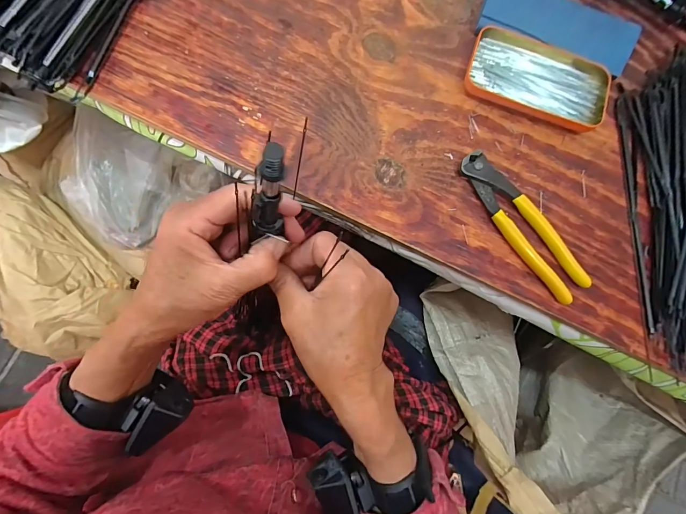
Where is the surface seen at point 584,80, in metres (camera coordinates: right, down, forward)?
(0.248, -0.182, 0.360)

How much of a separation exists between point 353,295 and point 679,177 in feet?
1.184

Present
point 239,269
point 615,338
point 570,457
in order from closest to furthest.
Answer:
point 239,269 < point 615,338 < point 570,457

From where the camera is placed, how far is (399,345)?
517 mm

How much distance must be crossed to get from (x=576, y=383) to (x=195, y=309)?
57.9 centimetres

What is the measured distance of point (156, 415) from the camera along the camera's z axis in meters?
0.282

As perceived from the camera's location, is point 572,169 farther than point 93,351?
Yes

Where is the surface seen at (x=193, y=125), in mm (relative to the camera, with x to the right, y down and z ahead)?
(-142, -125, 333)

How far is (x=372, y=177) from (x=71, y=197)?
0.613 meters

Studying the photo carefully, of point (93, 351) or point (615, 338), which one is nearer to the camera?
point (93, 351)

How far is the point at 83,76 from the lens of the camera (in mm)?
330

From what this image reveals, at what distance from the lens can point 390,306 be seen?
0.276 metres

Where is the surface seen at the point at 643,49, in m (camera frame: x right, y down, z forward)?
(0.337, -0.233, 0.392)

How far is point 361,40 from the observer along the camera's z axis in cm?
36.2

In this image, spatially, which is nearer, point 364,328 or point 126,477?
point 364,328

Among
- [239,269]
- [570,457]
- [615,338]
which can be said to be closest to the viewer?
[239,269]

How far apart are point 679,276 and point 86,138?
840 mm

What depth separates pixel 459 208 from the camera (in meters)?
0.343

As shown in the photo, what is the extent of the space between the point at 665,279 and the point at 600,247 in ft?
0.212

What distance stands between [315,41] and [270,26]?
0.156ft

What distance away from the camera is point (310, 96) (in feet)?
1.138

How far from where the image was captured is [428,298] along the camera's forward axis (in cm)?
52.3

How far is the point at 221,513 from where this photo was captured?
23.7 cm
